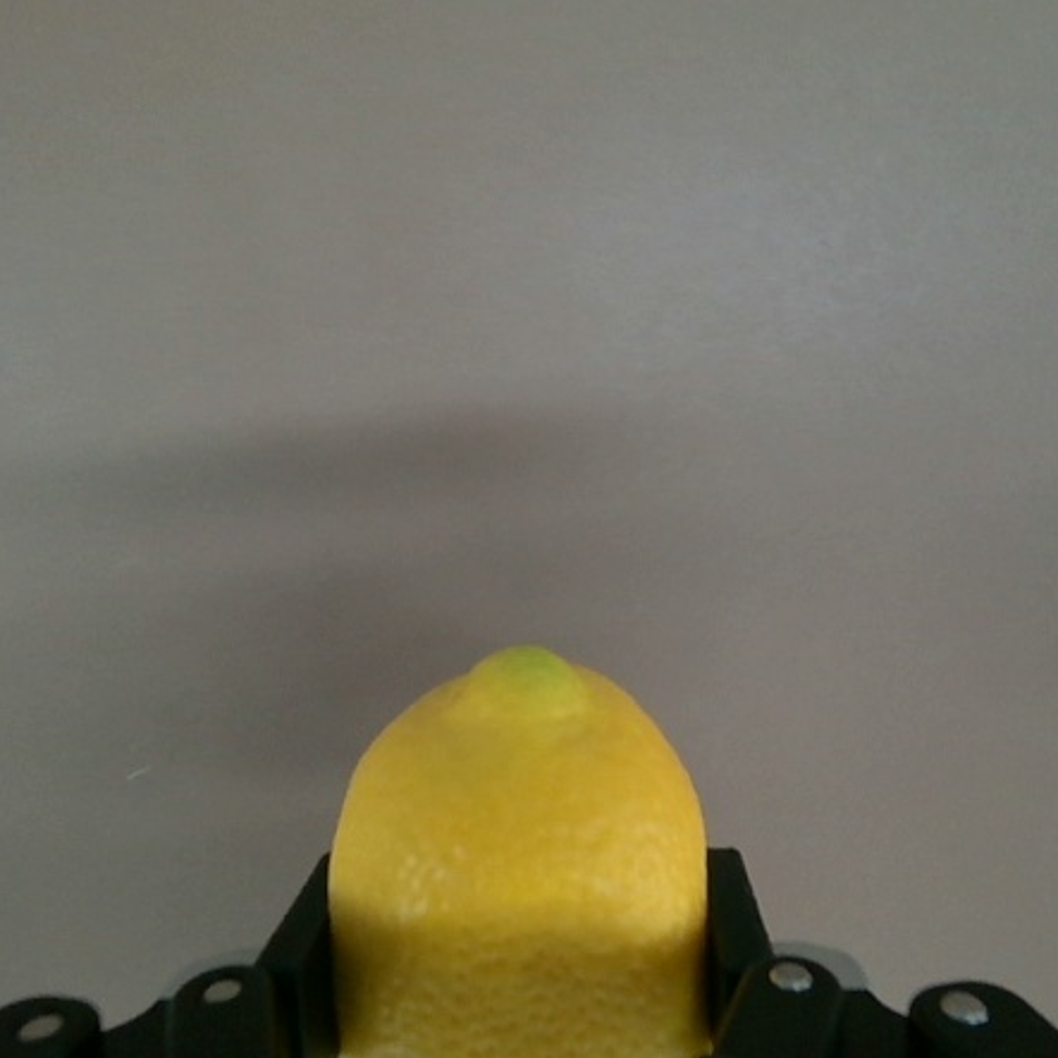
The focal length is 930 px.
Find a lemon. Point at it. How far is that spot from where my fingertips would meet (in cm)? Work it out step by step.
Where the fingertips would meet: pixel (530, 891), depth ≈ 16.4 cm
Lemon: pixel (519, 856), depth ≈ 13.3 cm
Forward = object depth − fingertip depth = 13.3 − 16.4 = -3.1 cm
Right of the fingertips ≈ 0.0 cm
Down from the fingertips ≈ -1.7 cm
Total distance = √(forward² + right² + down²) = √((-3.1)² + 0.0² + (-1.7)²) = 3.5 cm
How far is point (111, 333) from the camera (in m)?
0.38
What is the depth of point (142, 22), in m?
0.35
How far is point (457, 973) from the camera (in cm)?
12.8
